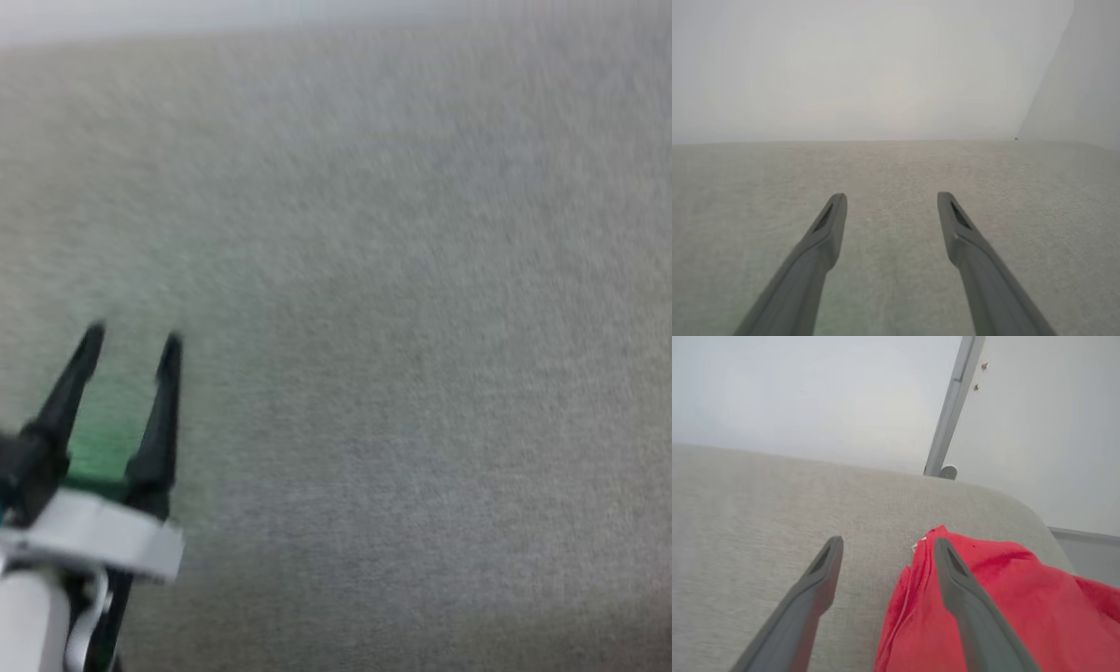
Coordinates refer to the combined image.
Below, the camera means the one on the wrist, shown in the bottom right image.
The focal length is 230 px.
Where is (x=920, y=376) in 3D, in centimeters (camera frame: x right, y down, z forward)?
(4.4, -23.0, 41.5)

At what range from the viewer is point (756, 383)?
400mm

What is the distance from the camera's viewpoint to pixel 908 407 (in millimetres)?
452

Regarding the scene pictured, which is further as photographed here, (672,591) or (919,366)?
(919,366)

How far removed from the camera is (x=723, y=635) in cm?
14.8

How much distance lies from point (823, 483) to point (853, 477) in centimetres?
4.2

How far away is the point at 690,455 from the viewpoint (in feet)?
0.930

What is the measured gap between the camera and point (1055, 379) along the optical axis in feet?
1.559

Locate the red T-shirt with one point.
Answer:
(1007, 597)

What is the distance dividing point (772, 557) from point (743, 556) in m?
0.024

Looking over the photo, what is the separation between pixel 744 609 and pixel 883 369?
405 mm

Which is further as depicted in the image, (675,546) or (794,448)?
(794,448)

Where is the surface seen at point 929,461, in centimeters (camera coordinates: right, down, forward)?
(8.2, -10.3, 56.7)

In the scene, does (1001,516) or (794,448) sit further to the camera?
(794,448)

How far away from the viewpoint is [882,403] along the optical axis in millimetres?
442

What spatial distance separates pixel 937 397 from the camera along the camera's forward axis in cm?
44.4

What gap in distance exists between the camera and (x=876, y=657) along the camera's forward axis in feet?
0.526

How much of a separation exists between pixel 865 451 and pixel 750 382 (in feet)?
0.813
